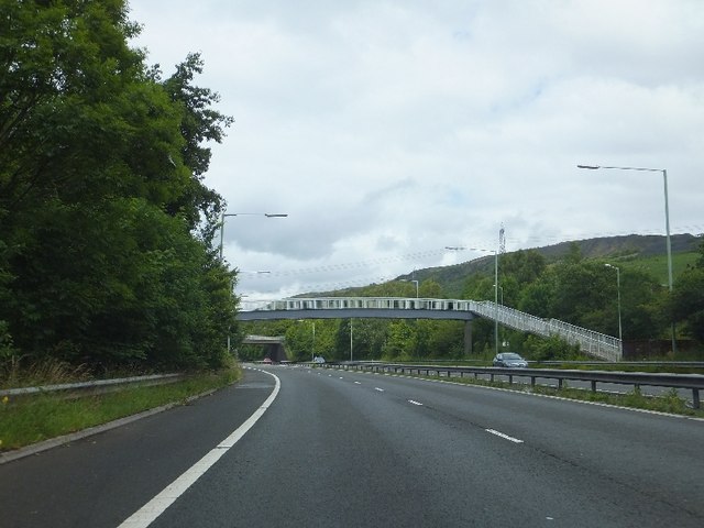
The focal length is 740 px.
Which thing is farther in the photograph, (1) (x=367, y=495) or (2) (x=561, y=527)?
(1) (x=367, y=495)

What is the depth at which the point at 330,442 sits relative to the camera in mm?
11797

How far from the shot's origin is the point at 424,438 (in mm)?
12258

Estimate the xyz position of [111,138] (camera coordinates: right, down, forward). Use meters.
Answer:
(-3.92, -2.05, 12.04)

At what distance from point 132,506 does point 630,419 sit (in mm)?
11492

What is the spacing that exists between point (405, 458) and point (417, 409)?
337 inches

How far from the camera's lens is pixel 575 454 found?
10.2 metres

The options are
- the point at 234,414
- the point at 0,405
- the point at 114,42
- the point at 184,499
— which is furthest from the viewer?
the point at 234,414

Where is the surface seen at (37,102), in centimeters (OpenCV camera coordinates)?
(-515, -264, 1211)

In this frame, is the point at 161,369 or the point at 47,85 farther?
the point at 161,369

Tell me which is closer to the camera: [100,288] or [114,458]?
[114,458]

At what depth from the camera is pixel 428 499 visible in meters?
7.25

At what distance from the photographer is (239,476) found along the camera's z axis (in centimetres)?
856

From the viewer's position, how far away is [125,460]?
983 cm

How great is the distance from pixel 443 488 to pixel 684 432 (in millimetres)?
6994

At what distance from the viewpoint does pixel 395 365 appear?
58.1 metres

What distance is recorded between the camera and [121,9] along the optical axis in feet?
53.5

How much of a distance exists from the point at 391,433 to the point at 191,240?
52.4ft

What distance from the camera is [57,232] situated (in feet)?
47.6

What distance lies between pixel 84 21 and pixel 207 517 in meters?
9.76

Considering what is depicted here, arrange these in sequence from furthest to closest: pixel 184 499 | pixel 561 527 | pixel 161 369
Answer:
pixel 161 369 → pixel 184 499 → pixel 561 527

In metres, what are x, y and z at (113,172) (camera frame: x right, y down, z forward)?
(-4.24, -1.64, 13.15)

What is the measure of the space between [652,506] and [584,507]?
0.67 metres
